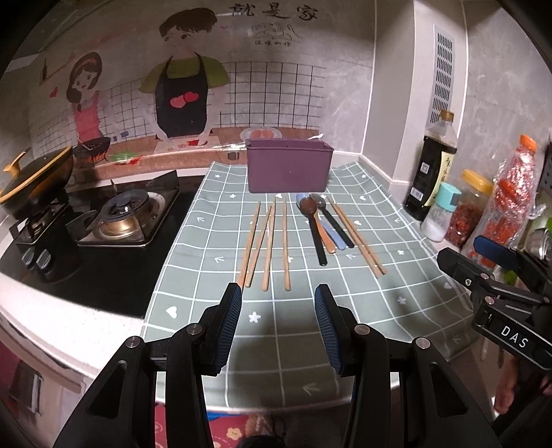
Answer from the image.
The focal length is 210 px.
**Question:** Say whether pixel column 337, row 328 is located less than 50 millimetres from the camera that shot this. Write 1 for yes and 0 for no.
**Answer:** 0

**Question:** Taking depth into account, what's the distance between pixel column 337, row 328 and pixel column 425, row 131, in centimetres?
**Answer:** It's about 52.5 centimetres.

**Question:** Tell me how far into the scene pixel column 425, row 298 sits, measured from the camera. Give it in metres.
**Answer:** It's about 0.246 metres away.

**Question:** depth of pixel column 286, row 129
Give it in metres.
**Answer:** Looks like 0.554 metres.

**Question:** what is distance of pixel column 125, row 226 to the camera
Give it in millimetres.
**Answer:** Maybe 328 millimetres.

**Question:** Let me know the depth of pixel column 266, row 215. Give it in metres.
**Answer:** It's roughly 0.403 metres from the lens.

